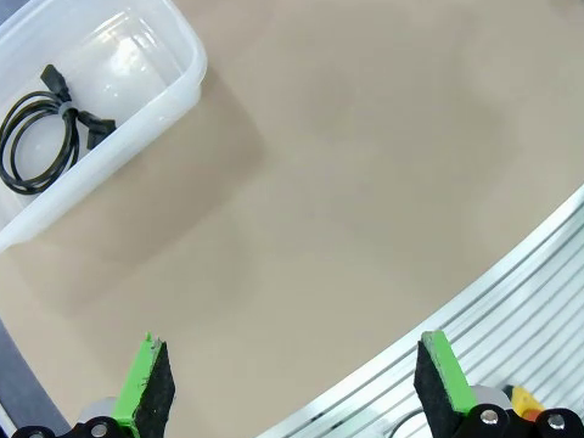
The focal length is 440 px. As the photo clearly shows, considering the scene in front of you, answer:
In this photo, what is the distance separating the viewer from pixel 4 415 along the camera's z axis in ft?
4.065

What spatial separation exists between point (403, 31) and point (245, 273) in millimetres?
359

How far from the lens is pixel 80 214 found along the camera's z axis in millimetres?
489

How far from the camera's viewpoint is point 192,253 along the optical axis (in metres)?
0.490

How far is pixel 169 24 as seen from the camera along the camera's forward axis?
410 millimetres

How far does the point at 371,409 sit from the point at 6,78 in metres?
0.686

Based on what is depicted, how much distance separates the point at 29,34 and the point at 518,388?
844 mm

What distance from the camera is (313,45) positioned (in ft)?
1.677

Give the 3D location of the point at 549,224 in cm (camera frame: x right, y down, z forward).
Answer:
(42.9, 0.7, 65.1)

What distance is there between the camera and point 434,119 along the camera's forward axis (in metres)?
0.509

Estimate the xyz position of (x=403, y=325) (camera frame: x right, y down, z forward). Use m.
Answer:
(0.130, 0.124, 0.493)

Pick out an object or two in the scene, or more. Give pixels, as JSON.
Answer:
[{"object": "clear plastic bin", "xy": [183, 94]}]

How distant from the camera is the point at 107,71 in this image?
0.494 metres

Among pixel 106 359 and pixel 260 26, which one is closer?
pixel 106 359

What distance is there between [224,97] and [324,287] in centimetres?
24.9

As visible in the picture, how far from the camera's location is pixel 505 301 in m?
0.640
